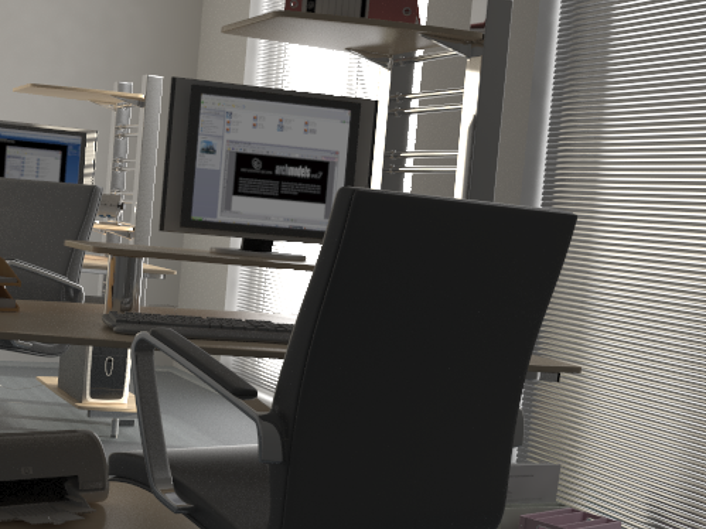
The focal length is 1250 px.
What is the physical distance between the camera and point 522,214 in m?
2.01

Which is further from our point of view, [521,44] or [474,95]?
[521,44]

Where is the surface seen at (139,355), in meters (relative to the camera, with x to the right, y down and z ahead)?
(-0.37, 0.16, 2.15)

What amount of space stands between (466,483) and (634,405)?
1.86 metres

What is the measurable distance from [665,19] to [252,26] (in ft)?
4.63

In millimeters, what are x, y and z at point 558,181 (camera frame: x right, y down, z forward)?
(698, -281, 4289)

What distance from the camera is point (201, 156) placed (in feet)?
10.0

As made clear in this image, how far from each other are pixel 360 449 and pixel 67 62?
571cm

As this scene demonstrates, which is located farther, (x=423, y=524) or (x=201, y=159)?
(x=201, y=159)

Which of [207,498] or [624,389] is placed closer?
[207,498]

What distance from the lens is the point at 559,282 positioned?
4244mm

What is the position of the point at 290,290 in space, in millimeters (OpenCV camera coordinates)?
(-313, 132, 6303)

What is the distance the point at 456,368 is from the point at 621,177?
2097 millimetres

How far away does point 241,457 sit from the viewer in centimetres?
230

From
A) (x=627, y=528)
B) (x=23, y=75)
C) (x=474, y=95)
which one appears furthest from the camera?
(x=23, y=75)

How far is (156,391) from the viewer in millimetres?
2156

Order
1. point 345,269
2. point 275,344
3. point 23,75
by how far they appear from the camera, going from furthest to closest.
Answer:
point 23,75
point 275,344
point 345,269

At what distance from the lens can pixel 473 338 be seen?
205cm

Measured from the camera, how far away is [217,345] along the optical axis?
2.45 metres

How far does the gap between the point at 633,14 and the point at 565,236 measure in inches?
83.3

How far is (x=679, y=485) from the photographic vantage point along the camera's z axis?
12.0 ft

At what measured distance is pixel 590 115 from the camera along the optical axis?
4.15 m

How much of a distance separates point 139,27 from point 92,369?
283 centimetres
